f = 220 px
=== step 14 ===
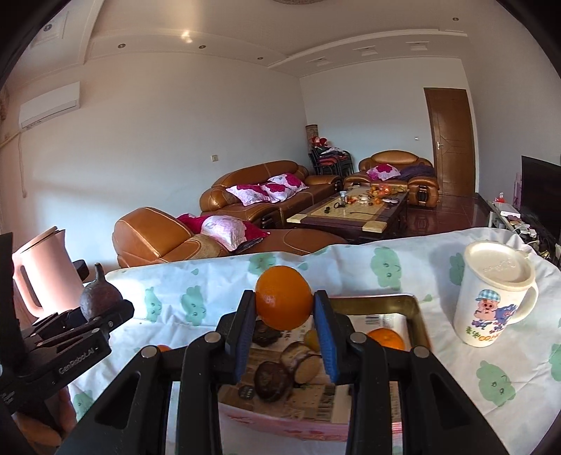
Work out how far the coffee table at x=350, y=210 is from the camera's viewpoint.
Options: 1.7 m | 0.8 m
1.7 m
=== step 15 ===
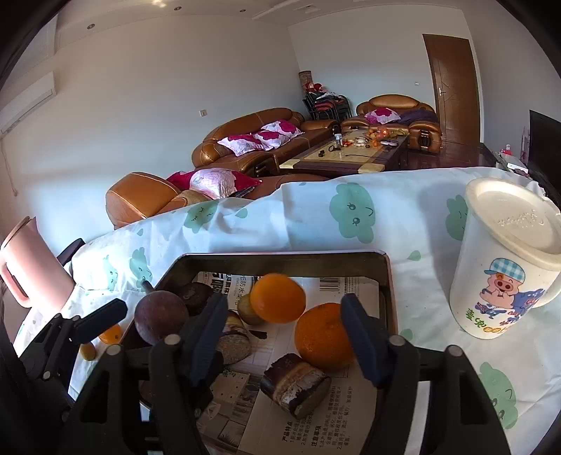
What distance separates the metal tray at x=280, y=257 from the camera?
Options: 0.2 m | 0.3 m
0.2 m
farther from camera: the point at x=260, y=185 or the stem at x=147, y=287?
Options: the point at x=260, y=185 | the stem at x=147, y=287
the point at x=260, y=185
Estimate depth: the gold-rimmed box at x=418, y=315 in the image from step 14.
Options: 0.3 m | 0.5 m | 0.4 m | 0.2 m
0.2 m
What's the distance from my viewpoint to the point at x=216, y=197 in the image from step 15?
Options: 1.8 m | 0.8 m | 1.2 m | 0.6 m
1.2 m
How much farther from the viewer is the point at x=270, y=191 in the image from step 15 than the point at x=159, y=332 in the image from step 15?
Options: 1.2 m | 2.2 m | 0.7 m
1.2 m
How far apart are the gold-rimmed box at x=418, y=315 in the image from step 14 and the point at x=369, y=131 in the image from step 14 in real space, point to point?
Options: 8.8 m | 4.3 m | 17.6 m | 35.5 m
4.3 m
